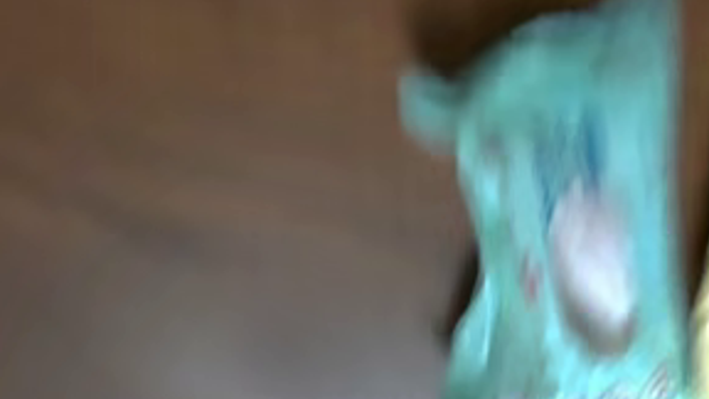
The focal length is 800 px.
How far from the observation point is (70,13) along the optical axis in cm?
19.6

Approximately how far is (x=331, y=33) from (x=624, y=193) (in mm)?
78

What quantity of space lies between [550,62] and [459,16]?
0.038m

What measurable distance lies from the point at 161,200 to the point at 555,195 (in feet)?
0.320

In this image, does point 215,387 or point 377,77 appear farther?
point 215,387

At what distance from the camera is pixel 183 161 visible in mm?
203

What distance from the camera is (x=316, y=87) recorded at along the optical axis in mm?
195

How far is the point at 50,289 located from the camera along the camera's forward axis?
0.214 m

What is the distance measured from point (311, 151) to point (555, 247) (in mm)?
67

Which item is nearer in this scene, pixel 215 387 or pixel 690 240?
pixel 690 240

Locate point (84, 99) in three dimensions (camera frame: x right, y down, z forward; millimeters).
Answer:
(-61, -23, 201)

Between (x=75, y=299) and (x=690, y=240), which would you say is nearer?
(x=690, y=240)

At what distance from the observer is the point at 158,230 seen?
0.207 metres

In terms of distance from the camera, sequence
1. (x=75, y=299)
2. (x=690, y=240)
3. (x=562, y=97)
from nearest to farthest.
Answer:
(x=562, y=97), (x=690, y=240), (x=75, y=299)

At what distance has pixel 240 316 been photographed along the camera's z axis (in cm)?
21.1

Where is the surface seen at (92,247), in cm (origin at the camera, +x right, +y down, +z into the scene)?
(-6.2, 1.2, 21.0)

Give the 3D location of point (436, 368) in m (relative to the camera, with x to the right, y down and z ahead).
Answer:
(0.022, 0.044, 0.210)

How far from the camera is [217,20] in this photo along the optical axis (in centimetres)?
19.3

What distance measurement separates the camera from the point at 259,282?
208 mm

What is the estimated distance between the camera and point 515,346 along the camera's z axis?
165 millimetres

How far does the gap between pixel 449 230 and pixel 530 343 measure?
44 millimetres

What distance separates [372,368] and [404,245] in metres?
0.035

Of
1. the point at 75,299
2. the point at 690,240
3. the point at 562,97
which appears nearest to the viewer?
the point at 562,97
